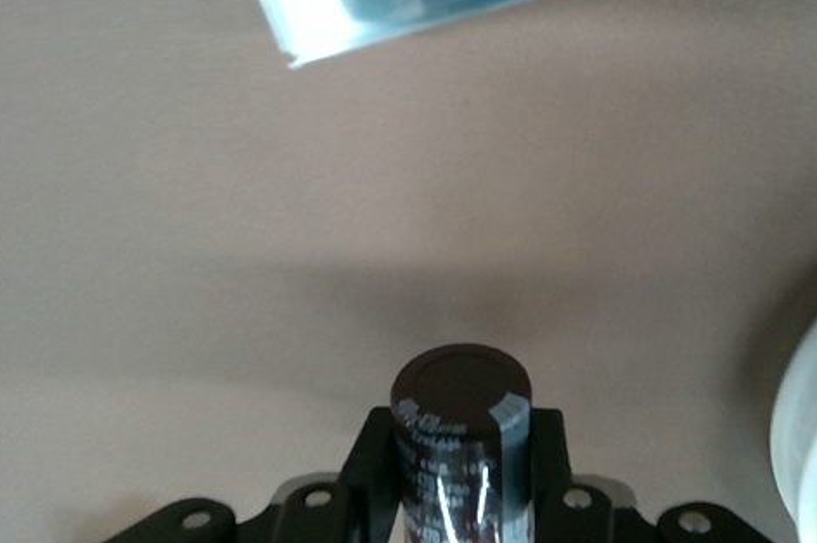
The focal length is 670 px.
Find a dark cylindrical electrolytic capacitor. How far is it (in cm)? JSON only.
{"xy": [459, 400], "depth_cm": 13.8}
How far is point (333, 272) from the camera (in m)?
0.172
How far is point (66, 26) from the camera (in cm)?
14.5
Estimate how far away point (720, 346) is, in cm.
17.8
